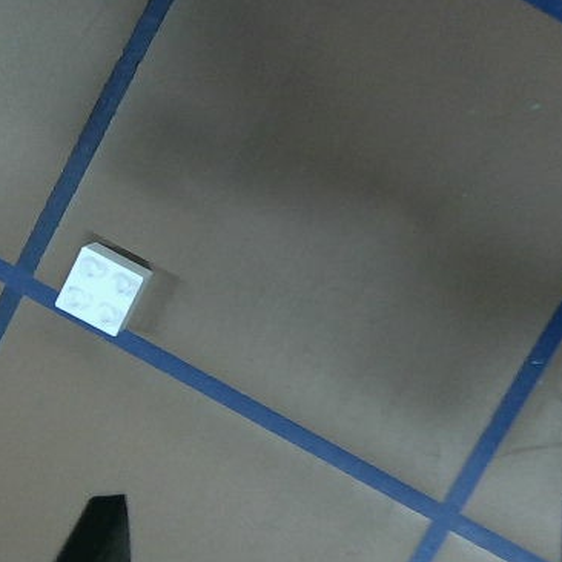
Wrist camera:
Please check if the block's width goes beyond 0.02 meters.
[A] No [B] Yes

B

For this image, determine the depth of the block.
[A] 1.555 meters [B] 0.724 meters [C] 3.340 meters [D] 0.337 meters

D

